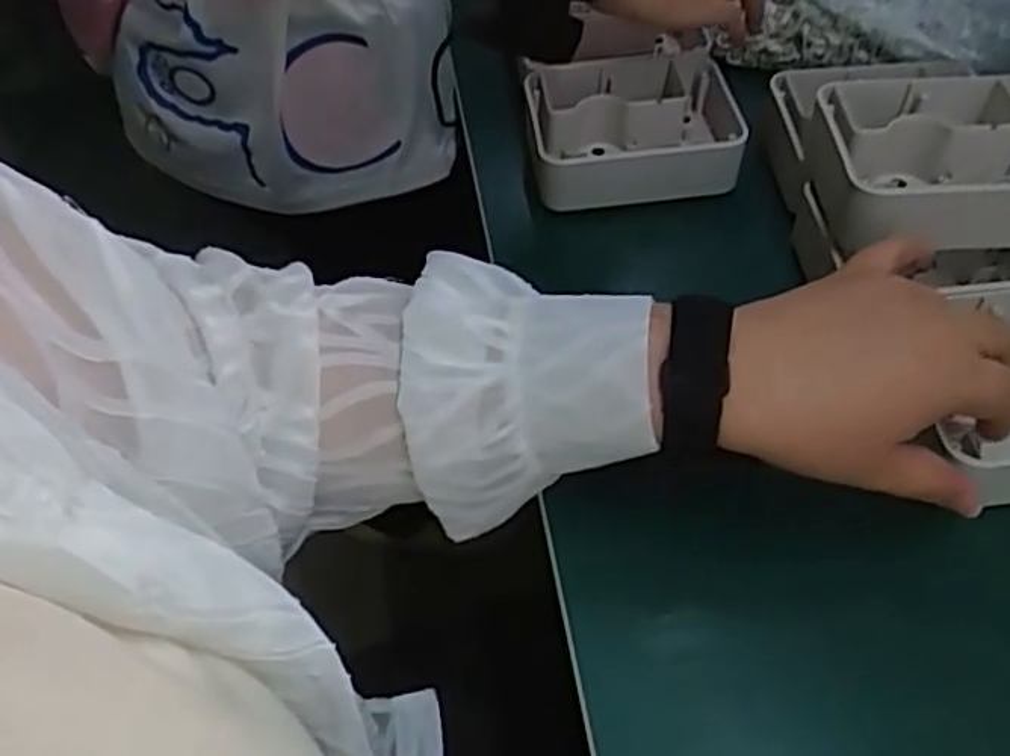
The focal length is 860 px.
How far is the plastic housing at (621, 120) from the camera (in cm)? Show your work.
Edges: (528, 139), (744, 118)
True span ≈ 14.1 cm
Span in pixels = √((744 - 528)² + (139 - 118)²) = 217 px
Depth = focal length × true span / span in pixels = 860 × 14.1 / 217 = 55.9 cm
